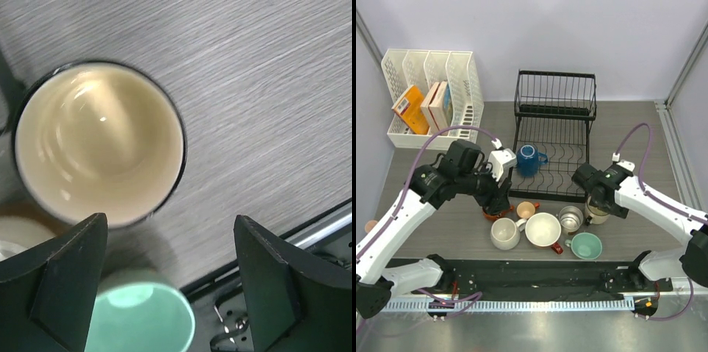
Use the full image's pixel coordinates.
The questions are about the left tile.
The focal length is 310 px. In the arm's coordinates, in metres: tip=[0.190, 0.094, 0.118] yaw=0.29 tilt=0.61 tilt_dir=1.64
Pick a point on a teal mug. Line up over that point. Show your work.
Teal mug: pixel (136, 328)
Spot straight below the gripper: (163, 204)
Gap right in the image ≈ -0.018 m
Gap up in the image ≈ -0.133 m
Image right, in the arm's axes = (cos(yaw), sin(yaw)) = (cos(0.29), sin(0.29)) = (0.958, 0.286)
Image up, in the arm's axes = (-sin(yaw), cos(yaw)) = (-0.286, 0.958)
Move = gap right × image right + gap up × image up = -0.018 × (0.958, 0.286) + (-0.133) × (-0.286, 0.958) = (0.021, -0.133) m
New position = tip + move = (0.190, 0.094) + (0.021, -0.133) = (0.211, -0.039) m
Distance to move = √(0.021² + (-0.133)²) = 0.135 m
Lined up before moving (within 0.02 m)? 0.135 ≥ 0.02, so no
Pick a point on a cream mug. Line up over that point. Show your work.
Cream mug: pixel (100, 140)
Spot straight below the gripper: (163, 204)
Gap right in the image ≈ -0.040 m
Gap up in the image ≈ 0.028 m
Image right, in the arm's axes = (cos(yaw), sin(yaw)) = (cos(0.29), sin(0.29)) = (0.958, 0.286)
Image up, in the arm's axes = (-sin(yaw), cos(yaw)) = (-0.286, 0.958)
Move = gap right × image right + gap up × image up = -0.040 × (0.958, 0.286) + 0.028 × (-0.286, 0.958) = (-0.046, 0.015) m
New position = tip + move = (0.190, 0.094) + (-0.046, 0.015) = (0.144, 0.109) m
Distance to move = √((-0.046)² + 0.015²) = 0.048 m
Lined up before moving (within 0.02 m)? 0.048 ≥ 0.02, so no
